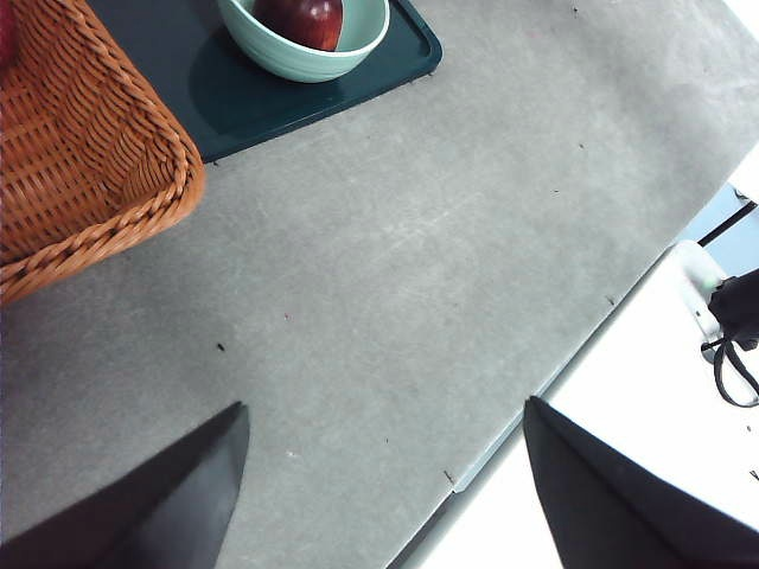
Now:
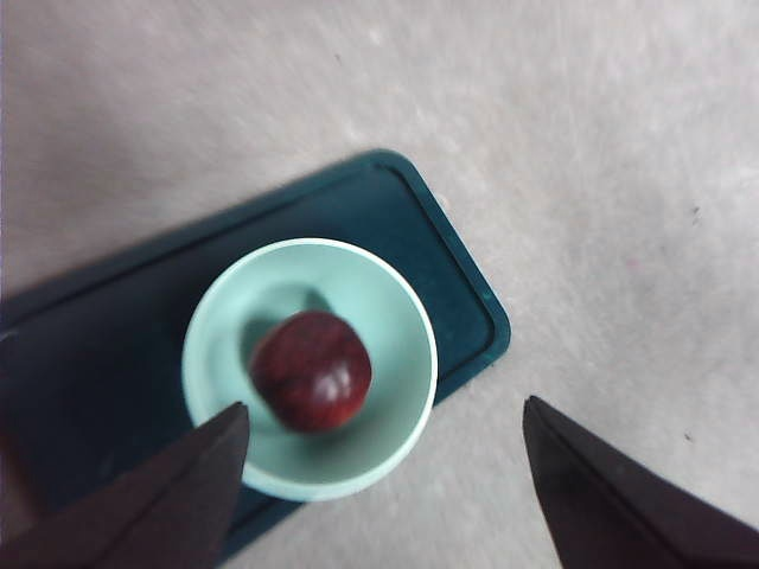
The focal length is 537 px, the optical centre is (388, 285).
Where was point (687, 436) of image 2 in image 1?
[580, 145]
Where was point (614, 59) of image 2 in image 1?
out of view
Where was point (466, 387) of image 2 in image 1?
[412, 84]
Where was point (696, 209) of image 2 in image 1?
[575, 9]
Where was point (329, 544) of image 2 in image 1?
[320, 156]
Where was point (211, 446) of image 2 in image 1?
on the gripper
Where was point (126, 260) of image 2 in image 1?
out of view
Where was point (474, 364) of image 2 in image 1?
[416, 67]
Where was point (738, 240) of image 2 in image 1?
[609, 35]
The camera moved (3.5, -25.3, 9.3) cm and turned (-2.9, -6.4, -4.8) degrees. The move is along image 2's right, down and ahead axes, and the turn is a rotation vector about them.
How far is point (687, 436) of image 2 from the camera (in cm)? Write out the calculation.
In image 1: (580, 145)
Lens distortion: small
Corrected for the turn = (580, 145) rotated by (2.9, 6.4, 4.8) degrees = (667, 128)
Shift in y = 128 − 436 = -308 px
Pixels from centre = 128 − 285 = -157 px
Depth = (focal length × move down − pixels from centre × move ahead) / shift = (537 × (-25.3) − (-157) × 9.3) / (-308) = (-13586.1 − (-1460.1)) / (-308) = -12126 / (-308) = 39.4 cm
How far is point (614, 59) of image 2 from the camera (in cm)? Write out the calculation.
In image 1: out of view, so can't triangulate
Estimated depth ≈ 49.9 cm
